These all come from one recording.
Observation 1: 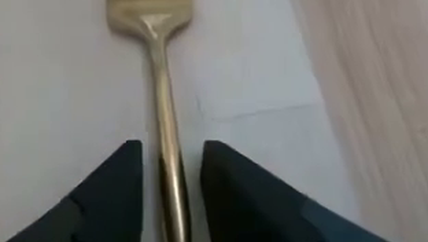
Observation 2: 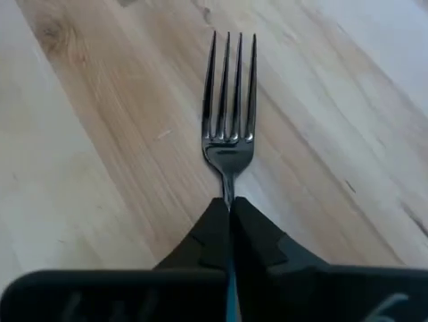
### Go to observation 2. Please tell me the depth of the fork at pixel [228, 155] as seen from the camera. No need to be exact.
10 centimeters.

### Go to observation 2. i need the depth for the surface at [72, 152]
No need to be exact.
9 centimeters.

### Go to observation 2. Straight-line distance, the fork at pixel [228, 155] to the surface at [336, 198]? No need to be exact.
4 centimeters.

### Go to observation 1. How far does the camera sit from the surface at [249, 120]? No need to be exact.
11 centimeters.

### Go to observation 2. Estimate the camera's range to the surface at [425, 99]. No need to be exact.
11 centimeters.

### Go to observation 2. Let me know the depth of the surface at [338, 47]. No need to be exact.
11 centimeters.

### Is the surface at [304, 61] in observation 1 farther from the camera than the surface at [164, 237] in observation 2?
Yes.

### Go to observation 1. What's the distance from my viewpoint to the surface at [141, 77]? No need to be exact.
11 centimeters.

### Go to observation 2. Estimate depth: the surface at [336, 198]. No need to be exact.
10 centimeters.

